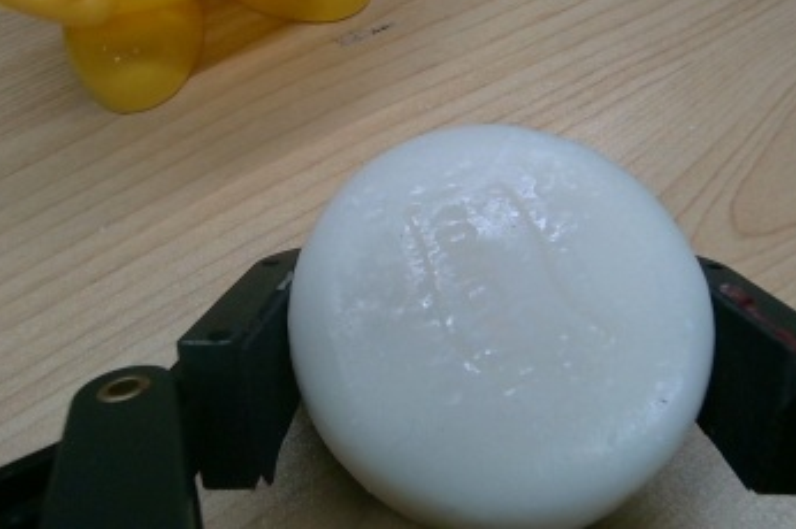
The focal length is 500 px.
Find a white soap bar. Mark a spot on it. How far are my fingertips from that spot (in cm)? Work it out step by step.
Where the fingertips would meet: at (477, 286), depth ≈ 11.4 cm
White soap bar: at (500, 313), depth ≈ 7.0 cm
Forward = object depth - fingertip depth = 7.0 - 11.4 = -4.4 cm
Right of the fingertips ≈ -0.1 cm
Down from the fingertips ≈ 0.1 cm
Distance = √(forward² + right² + down²) = √((-4.4)² + (-0.1)² + 0.1²) = 4.4 cm
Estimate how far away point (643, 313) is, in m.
0.070
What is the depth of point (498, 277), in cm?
7.1
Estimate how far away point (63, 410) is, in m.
0.100
